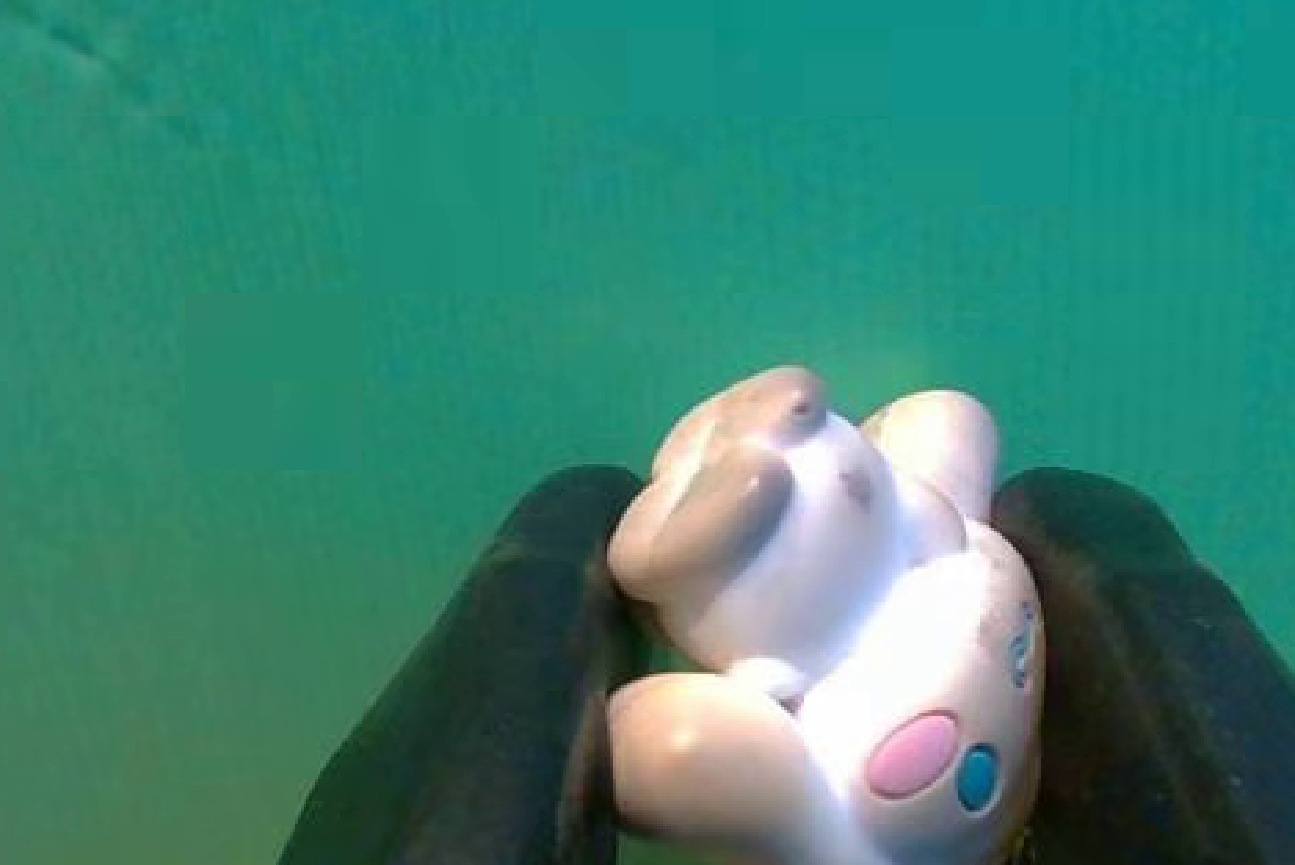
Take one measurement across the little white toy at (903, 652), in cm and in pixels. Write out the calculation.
Physical span ≈ 2.5 cm
Endpoints: (686, 652), (1042, 652)
Span in pixels = 1042 - 686 = 356 px
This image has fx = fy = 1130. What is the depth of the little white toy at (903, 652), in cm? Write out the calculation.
Depth = focal length × physical span / span in pixels = 1130 × 2.5 / 356 = 7.9 cm
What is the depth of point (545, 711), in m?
0.065
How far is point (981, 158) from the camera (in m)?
0.097
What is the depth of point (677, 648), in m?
0.082
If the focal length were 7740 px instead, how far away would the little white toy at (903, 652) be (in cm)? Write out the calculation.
Depth = focal length × physical span / span in pixels = 7740 × 2.5 / 356 = 54.4 cm
